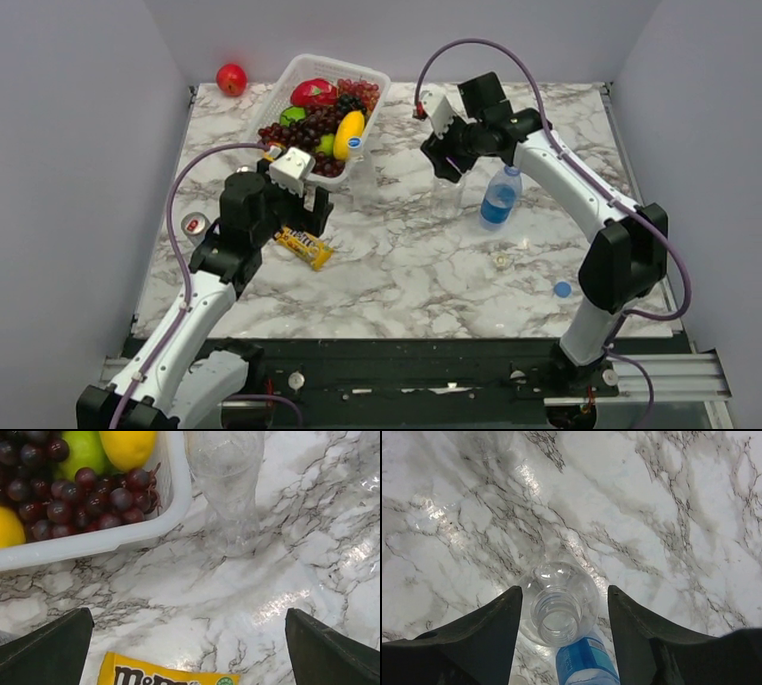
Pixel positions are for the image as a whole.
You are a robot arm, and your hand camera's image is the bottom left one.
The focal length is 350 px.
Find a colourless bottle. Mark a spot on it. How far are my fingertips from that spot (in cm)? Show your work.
Where the fingertips would meet: at (186, 617), depth ≈ 14.9 cm
Colourless bottle: at (223, 453), depth ≈ 21.4 cm
Forward = object depth − fingertip depth = 21.4 − 14.9 = 6.5 cm
Right of the fingertips ≈ 2.0 cm
Down from the fingertips ≈ -9.2 cm
Total distance = √(forward² + right² + down²) = √(6.5² + 2.0² + (-9.2)²) = 11.4 cm
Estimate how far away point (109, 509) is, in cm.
30.3
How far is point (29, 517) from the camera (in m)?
0.32
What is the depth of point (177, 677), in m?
0.31
